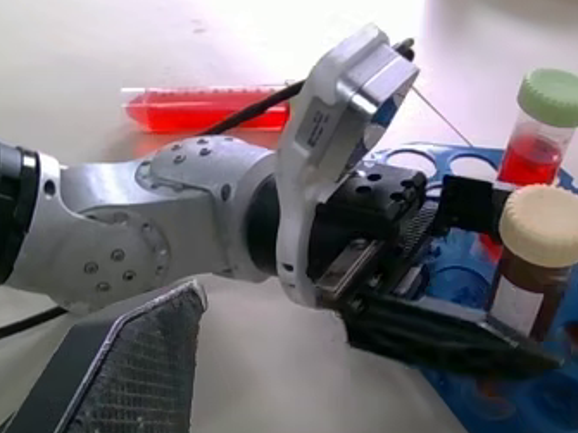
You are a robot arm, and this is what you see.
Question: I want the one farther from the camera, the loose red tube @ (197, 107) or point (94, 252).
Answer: the loose red tube @ (197, 107)

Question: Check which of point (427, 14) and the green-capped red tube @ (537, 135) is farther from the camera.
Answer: point (427, 14)

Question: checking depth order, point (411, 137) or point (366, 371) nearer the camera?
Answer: point (366, 371)

